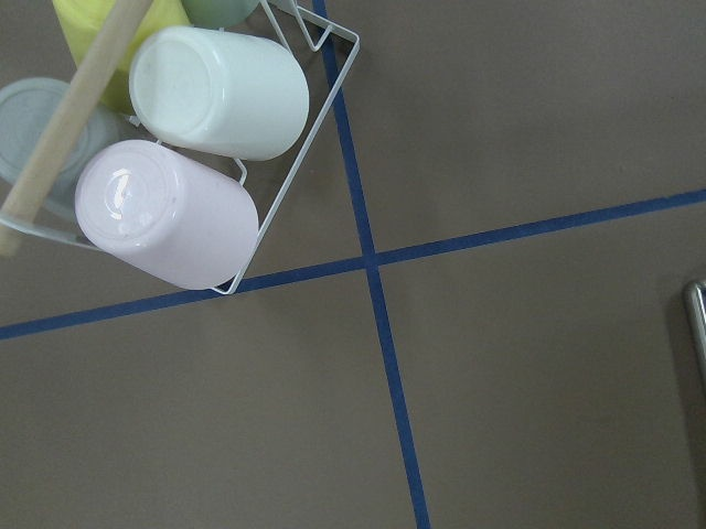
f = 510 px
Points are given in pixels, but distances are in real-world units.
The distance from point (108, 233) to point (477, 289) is twenty-six centimetres.
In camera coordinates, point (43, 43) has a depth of forty-two centimetres.
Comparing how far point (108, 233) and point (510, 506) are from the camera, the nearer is point (108, 233).
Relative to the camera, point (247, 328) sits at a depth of forty centimetres.
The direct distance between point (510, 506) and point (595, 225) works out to twenty-two centimetres.
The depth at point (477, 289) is forty centimetres.
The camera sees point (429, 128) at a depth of forty centimetres.
